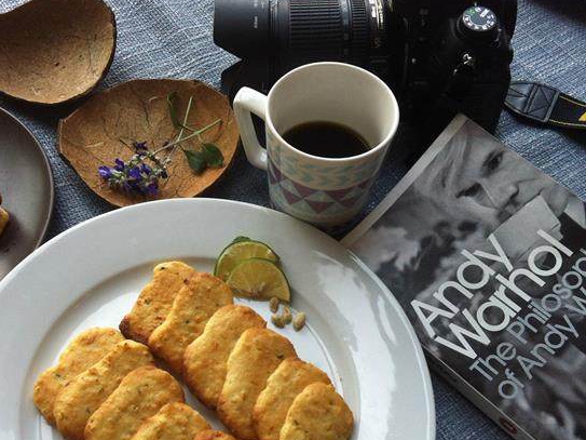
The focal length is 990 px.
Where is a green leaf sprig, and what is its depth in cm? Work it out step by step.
Location: (205, 148)
Edges: (169, 93), (209, 167)
Span in pixels = sqrt((209 - 169)^2 + (167 - 93)^2) = 84 px
Physical span: about 5.4 cm
Depth = focal length * physical span / span in pixels = 990 * 5.4 / 84 = 63.6 cm
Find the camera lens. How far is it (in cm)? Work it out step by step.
Location: (304, 34)
Edges: (214, 29), (395, 40)
Span in pixels = sqrt((395 - 214)^2 + (40 - 29)^2) = 181 px
Physical span: about 11.6 cm
Depth = focal length * physical span / span in pixels = 990 * 11.6 / 181 = 63.4 cm
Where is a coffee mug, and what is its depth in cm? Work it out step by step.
Location: (309, 171)
Edges: (309, 221), (330, 63)
Span in pixels = sqrt((330 - 309)^2 + (221 - 63)^2) = 159 px
Physical span: about 9.5 cm
Depth = focal length * physical span / span in pixels = 990 * 9.5 / 159 = 59.2 cm
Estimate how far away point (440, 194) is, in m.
0.62
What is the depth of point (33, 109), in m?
0.69
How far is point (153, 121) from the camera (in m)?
0.67
